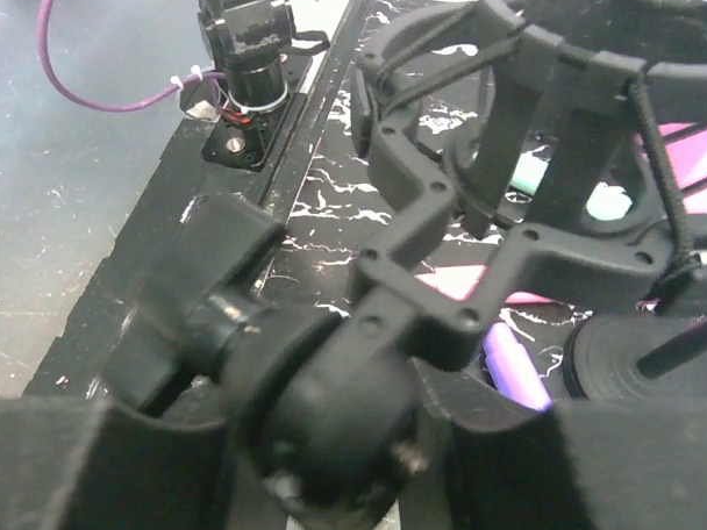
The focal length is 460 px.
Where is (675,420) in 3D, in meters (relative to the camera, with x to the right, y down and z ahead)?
(0.024, 0.011, 0.033)

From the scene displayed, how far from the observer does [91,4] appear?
2.089ft

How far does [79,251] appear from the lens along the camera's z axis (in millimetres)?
426

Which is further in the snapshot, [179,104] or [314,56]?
[314,56]

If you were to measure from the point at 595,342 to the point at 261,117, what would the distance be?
39.7 cm

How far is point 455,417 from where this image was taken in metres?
0.068

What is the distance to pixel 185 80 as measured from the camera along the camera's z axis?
539 mm

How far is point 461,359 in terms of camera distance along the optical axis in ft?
0.336

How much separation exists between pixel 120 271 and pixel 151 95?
0.794 feet

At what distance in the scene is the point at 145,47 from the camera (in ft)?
1.916

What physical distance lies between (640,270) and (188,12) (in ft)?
2.258

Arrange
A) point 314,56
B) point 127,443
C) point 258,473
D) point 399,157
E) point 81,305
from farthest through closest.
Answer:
1. point 314,56
2. point 81,305
3. point 399,157
4. point 258,473
5. point 127,443

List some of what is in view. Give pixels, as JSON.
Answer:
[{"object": "shock-mount tripod stand", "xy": [558, 260]}]

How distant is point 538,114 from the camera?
5.12 inches

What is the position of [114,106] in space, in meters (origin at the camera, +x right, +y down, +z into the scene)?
(-0.281, -0.186, 0.528)

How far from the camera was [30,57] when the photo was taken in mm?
579

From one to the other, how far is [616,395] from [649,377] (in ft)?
0.096
